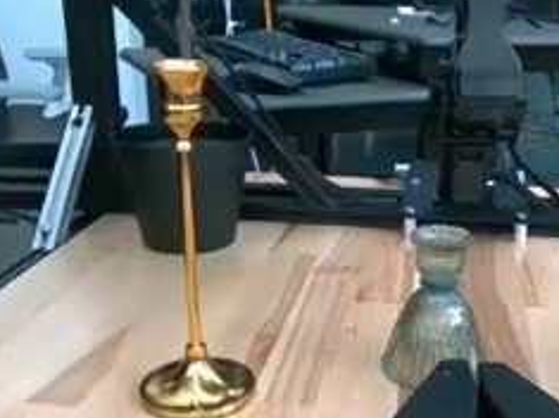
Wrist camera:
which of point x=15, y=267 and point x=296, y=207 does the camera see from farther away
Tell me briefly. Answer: Looks like point x=296, y=207.
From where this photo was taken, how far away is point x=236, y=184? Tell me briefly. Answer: Roughly 72.0 centimeters.
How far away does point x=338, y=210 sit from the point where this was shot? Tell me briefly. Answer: Approximately 78.3 centimeters.
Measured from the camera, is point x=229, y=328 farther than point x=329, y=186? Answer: no
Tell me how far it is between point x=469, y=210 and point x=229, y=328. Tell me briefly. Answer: Roughly 30.0 centimeters.
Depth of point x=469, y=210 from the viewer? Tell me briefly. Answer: Close to 74.3 centimeters.
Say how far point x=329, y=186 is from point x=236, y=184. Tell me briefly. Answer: Around 11.9 centimeters.
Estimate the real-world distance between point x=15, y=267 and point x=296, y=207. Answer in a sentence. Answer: It's about 26.4 centimeters.
